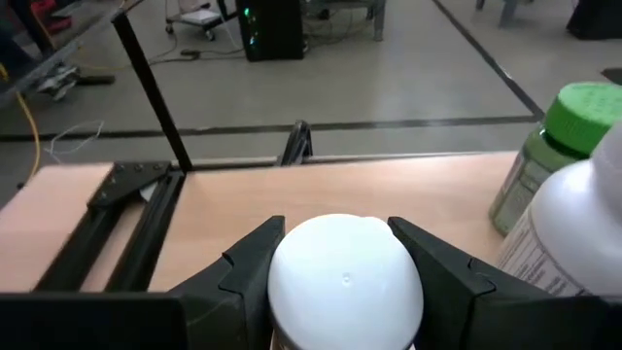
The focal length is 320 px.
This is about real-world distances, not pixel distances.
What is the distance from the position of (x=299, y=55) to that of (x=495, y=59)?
1.50 m

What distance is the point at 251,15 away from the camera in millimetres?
2359

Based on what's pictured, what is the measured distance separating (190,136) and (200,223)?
175.9 centimetres

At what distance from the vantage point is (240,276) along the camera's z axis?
0.213 feet

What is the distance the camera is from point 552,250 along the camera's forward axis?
112 mm

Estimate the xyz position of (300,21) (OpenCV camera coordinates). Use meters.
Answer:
(-0.092, -1.170, 2.358)

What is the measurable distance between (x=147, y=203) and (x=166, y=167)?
0.04 meters

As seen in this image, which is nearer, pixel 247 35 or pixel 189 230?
pixel 189 230

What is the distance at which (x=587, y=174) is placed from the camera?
0.359 ft

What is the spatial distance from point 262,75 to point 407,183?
2.29 m

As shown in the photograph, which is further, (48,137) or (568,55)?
(568,55)

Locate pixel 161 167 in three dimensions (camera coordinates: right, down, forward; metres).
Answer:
(-0.158, -0.010, 0.328)

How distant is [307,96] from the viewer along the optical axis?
82.94 inches

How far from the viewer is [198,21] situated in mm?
3003

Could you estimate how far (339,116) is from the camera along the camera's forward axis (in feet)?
6.30

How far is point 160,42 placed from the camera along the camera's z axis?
2986 mm

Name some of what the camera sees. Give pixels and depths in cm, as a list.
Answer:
- green-capped bottle (554, 157): 17.6 cm
- white-capped bottle (345, 283): 7.3 cm

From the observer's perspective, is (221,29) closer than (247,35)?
No
